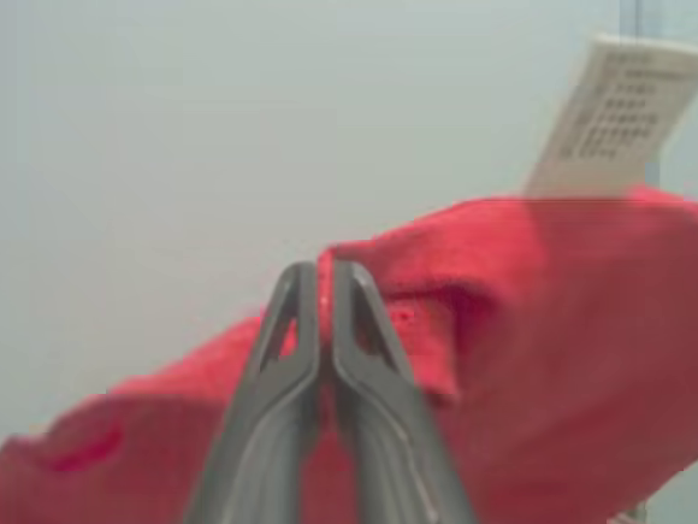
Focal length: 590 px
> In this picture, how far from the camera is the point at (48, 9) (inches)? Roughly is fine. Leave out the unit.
13
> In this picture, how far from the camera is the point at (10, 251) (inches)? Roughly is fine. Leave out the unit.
14
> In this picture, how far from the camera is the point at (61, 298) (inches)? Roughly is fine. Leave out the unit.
14
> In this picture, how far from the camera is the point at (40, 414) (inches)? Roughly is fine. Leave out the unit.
15
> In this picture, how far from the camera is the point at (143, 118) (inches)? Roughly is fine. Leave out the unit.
14
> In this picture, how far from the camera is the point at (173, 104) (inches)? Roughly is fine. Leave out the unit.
15
